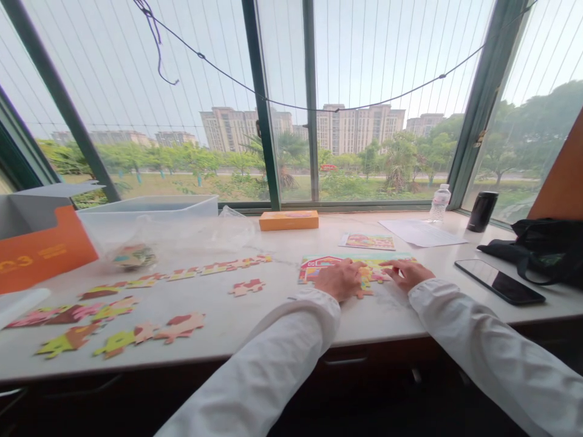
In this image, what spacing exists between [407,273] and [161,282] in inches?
21.40

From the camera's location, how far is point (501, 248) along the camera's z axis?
1.383 feet

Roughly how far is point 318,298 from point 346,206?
758mm

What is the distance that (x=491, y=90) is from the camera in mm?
614

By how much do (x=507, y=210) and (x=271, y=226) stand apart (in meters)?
1.010

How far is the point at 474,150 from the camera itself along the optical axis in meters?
0.750

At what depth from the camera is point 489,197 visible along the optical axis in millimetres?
555

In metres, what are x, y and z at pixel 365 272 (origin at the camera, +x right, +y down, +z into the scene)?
(0.179, 0.175, 0.443)

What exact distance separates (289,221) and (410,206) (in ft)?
2.248

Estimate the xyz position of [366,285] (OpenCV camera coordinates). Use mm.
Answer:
(165, 197, 400)

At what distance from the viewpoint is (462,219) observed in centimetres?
92.9

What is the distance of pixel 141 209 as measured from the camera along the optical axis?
94.6 cm

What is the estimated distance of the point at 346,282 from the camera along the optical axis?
35.8cm

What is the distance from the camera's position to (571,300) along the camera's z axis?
26.6 cm

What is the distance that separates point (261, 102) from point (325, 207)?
0.621m

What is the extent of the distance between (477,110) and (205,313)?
1.328 metres

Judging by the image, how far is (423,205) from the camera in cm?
94.4

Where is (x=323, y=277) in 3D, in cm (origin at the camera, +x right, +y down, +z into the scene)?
(6.5, 15.5, 38.0)
